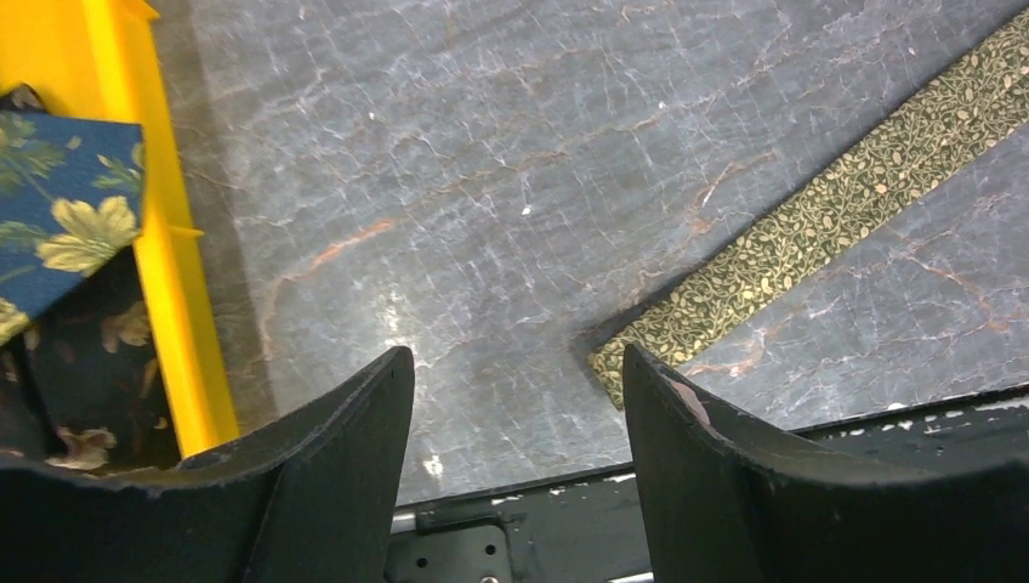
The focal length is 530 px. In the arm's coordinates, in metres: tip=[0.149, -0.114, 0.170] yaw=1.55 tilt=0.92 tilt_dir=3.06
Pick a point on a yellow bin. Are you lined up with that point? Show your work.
Yellow bin: at (101, 60)
Going straight down, the gripper lands at: (498, 332)
Offset right in the picture ≈ -0.183 m
Offset up in the picture ≈ 0.129 m
Picture right, in the arm's axes = (cos(yaw), sin(yaw)) = (cos(1.55), sin(1.55)) = (0.021, 1.000)
Picture up, in the arm's axes = (-sin(yaw), cos(yaw)) = (-1.000, 0.021)
Move = offset right · picture right + offset up · picture up = -0.183 · (0.021, 1.000) + 0.129 · (-1.000, 0.021) = (-0.133, -0.180) m
Target = tip + move = (0.149, -0.114) + (-0.133, -0.180) = (0.016, -0.294) m
Distance to move = √((-0.133)² + (-0.180)²) = 0.224 m
Lined up (within 0.02 m)? 0.224 ≥ 0.02, so no
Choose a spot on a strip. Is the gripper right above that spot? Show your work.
Strip: at (966, 112)
Going straight down, the gripper lands at: (498, 332)
Offset right in the picture ≈ 0.294 m
Offset up in the picture ≈ 0.135 m
Picture right, in the arm's axes = (cos(yaw), sin(yaw)) = (cos(1.55), sin(1.55)) = (0.021, 1.000)
Picture up, in the arm's axes = (-sin(yaw), cos(yaw)) = (-1.000, 0.021)
Move = offset right · picture right + offset up · picture up = 0.294 · (0.021, 1.000) + 0.135 · (-1.000, 0.021) = (-0.129, 0.297) m
Target = tip + move = (0.149, -0.114) + (-0.129, 0.297) = (0.020, 0.183) m
Distance to move = √((-0.129)² + 0.297²) = 0.324 m
Lined up (within 0.02 m)? 0.324 ≥ 0.02, so no
